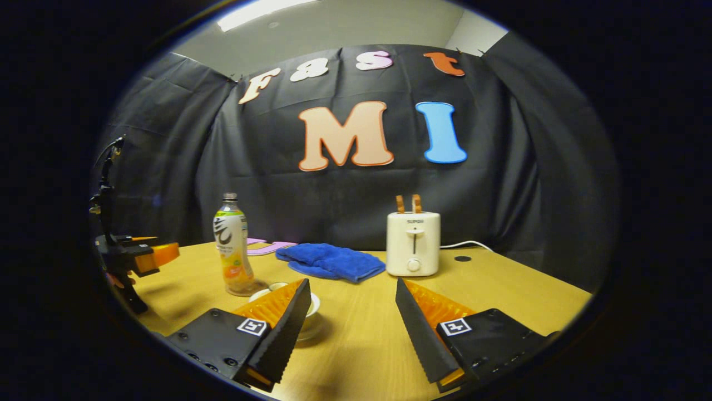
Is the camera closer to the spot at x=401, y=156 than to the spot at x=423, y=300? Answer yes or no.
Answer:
No
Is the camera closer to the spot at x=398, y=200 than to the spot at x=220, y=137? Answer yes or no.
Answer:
Yes
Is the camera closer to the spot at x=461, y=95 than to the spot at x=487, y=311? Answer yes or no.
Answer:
No
